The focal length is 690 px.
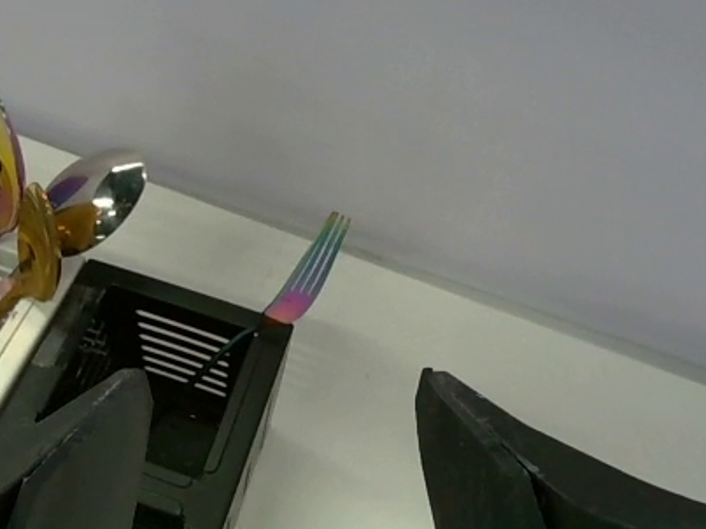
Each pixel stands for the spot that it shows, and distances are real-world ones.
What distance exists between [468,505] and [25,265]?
0.256m

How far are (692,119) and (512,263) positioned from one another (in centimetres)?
15.9

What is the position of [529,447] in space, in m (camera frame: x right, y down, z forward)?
(0.024, 0.026, 0.098)

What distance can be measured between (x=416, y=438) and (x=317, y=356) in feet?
0.276

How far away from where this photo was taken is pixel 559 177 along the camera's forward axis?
435mm

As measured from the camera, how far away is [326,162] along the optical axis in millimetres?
479

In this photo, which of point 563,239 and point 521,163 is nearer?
point 521,163

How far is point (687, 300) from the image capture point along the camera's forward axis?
1.588ft

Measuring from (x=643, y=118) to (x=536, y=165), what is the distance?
0.065 meters

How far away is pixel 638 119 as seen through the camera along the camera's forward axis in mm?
390

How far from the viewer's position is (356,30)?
39.2 cm

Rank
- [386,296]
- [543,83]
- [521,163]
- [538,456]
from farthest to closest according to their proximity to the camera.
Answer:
[386,296], [521,163], [543,83], [538,456]

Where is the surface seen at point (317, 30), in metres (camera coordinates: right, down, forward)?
(-0.021, -0.134, 0.400)

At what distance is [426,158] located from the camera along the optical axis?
0.452 meters

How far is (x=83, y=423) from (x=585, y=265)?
0.431m

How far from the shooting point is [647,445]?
0.481 m

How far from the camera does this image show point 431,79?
40.5 centimetres

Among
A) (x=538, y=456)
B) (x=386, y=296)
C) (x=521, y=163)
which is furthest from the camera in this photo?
(x=386, y=296)

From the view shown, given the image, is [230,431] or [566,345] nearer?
[230,431]

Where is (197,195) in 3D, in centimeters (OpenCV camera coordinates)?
(-12.4, -5.5, 54.3)

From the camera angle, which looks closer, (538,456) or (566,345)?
(538,456)

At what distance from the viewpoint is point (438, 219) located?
49.2 centimetres

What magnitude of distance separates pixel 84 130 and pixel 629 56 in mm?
378
